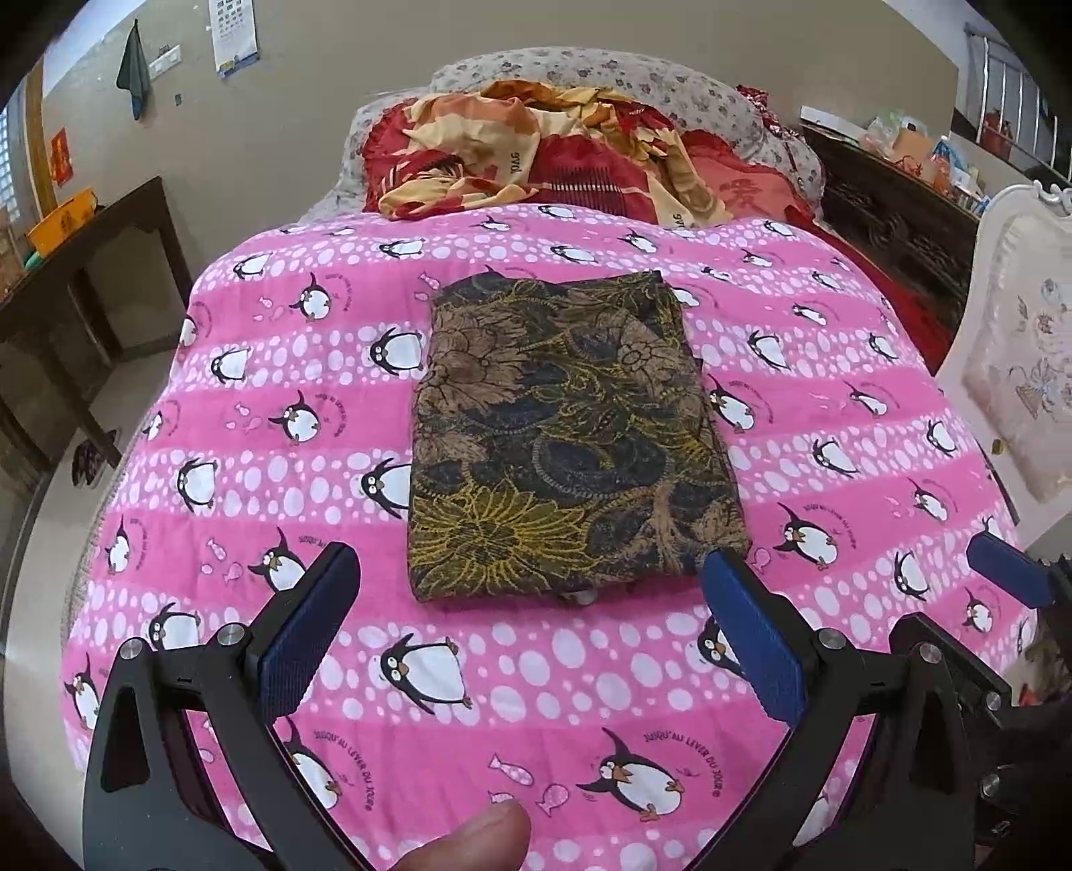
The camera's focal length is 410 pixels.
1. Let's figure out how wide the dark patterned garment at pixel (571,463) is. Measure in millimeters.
210 millimeters
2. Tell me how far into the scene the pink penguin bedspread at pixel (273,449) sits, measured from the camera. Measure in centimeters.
29.9 centimeters
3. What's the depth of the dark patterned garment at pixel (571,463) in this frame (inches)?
10.2 inches
